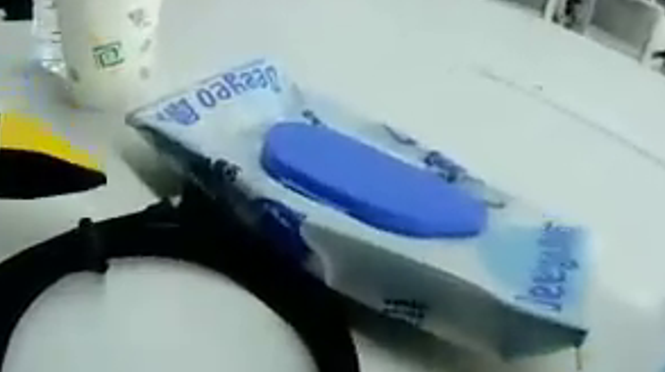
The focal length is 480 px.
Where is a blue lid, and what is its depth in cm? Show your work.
Pixel: (325, 164)
Edges: (264, 138), (478, 233)
Span in the image = sqrt((478 - 264)^2 + (233 - 138)^2) = 234 px
Physical span ≈ 10.9 cm
Distance = focal length * physical span / span in the image = 480 * 10.9 / 234 = 22.4 cm
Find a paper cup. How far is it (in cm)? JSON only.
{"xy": [107, 5], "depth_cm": 23.8}
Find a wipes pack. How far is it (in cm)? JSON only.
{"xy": [366, 205], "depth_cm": 19.3}
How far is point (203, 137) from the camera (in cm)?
23.2
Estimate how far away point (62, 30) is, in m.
0.249
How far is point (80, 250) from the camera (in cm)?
16.7
